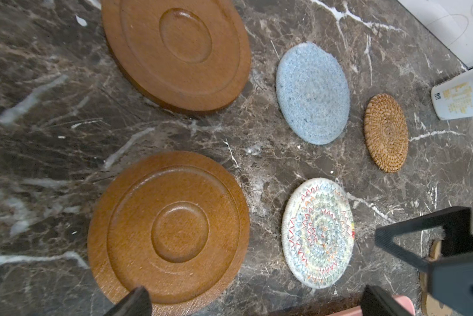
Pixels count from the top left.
(1) which way to nudge the arm for the brown disc located at (x=177, y=35), left or right
Reply in plain English.
Solution: That's left.
(2) Along the gripper's pointing direction, how far is the fingertip plane from the brown disc located at (x=177, y=35)? (Unit: centimetres) Reply in plain English.
Solution: Still 13.1 cm.
(3) how do i move the hand so it points straight at the blue-grey crochet coaster located at (x=313, y=93), left/right and up/down
(Unit: centimetres) Reply in plain English.
Solution: Needs 6.2 cm to the right and 5.9 cm up to point at the blue-grey crochet coaster located at (x=313, y=93).
(4) Along the approach axis only, how far from the fingertips to the brown wooden saucer-shaped coaster located at (x=170, y=227)? (Unit: centimetres) Reply in plain English.
Solution: That'd be 6.1 cm.
